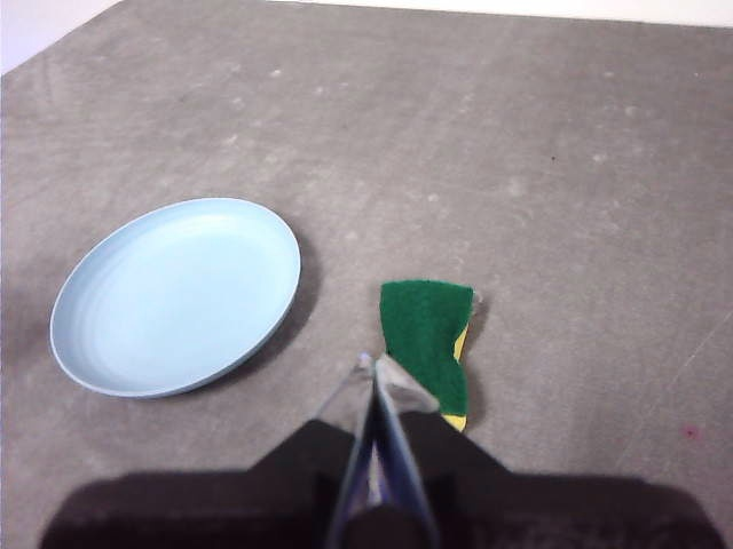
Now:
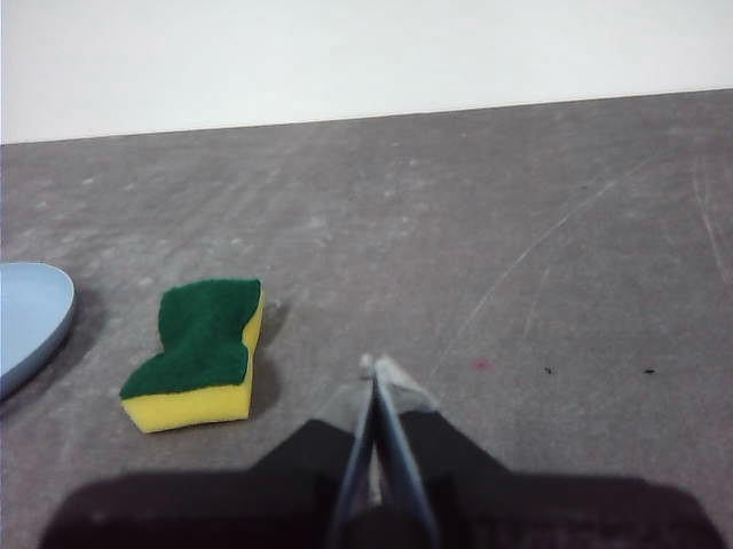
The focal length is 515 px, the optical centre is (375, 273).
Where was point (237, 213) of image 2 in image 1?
[431, 155]
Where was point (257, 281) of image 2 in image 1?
[469, 290]
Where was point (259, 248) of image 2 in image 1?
[457, 214]
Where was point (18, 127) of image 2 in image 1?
out of view
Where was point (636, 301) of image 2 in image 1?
out of view
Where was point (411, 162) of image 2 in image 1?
[628, 111]
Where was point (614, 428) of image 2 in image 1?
out of view
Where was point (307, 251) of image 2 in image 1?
[507, 229]
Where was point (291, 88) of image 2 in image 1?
out of view
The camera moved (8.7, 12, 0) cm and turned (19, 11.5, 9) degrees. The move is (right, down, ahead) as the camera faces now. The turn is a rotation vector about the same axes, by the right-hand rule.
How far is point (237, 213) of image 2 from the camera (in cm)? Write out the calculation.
Same point in image 1: (431, 155)
Lens distortion: small
Without the rotation = (431, 155) rotated by (-19, -11.5, -9) degrees = (321, 329)
Disparity in y = 329 - 213 = 116 px
Pixels from centre = 329 - 273 = 56 px
Depth = (focal length * move down - pixels from centre * move ahead) / disparity = (515 * 12 - 56 * 0) / 116 = (6180 - 0) / 116 = 6180 / 116 = 53.3 cm
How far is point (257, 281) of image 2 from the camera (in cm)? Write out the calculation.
Same point in image 1: (469, 290)
Lens distortion: small
Without the rotation = (469, 290) rotated by (-19, -11.5, -9) degrees = (382, 460)
Disparity in y = 460 - 281 = 179 px
Pixels from centre = 460 - 273 = 187 px
Depth = (focal length * move down - pixels from centre * move ahead) / disparity = (515 * 12 - 187 * 0) / 179 = (6180 - 0) / 179 = 6180 / 179 = 34.5 cm
